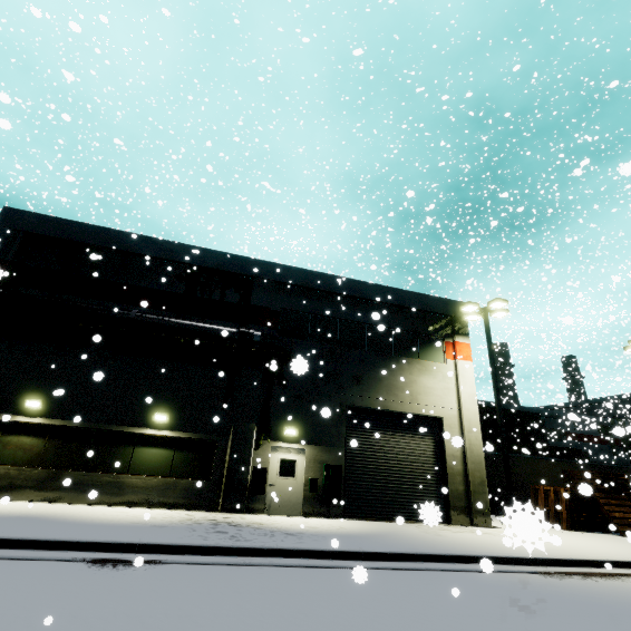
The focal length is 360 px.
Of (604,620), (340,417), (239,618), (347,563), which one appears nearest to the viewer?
(239,618)

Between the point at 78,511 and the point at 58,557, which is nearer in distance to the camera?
the point at 58,557

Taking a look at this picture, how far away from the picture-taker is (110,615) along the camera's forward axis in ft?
15.1

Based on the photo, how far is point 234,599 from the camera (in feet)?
18.4

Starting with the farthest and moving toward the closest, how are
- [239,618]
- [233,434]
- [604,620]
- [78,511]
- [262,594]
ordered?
[233,434] > [78,511] > [604,620] > [262,594] > [239,618]

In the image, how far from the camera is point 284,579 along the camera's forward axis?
22.5 feet

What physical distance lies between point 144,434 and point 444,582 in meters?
11.1

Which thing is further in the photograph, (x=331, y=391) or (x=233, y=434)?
(x=331, y=391)

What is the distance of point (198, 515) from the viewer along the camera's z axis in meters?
11.6

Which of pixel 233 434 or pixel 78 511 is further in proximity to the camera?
pixel 233 434

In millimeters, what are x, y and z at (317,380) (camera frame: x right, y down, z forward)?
(58, 3002, 16500)

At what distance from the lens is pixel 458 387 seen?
60.7ft

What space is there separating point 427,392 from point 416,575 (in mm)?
10708

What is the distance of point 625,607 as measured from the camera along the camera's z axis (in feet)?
23.7

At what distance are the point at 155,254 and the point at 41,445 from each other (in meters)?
8.59

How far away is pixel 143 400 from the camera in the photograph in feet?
46.0

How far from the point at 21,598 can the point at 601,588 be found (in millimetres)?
11364

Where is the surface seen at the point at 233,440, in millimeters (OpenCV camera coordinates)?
(-3302, 5035, 14325)

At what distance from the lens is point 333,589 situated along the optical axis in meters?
6.56

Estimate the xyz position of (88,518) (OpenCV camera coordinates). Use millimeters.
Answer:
(-5985, 5363, 9311)

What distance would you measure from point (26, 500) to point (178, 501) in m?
4.96

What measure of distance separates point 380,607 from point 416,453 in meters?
11.8

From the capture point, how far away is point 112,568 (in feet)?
21.3
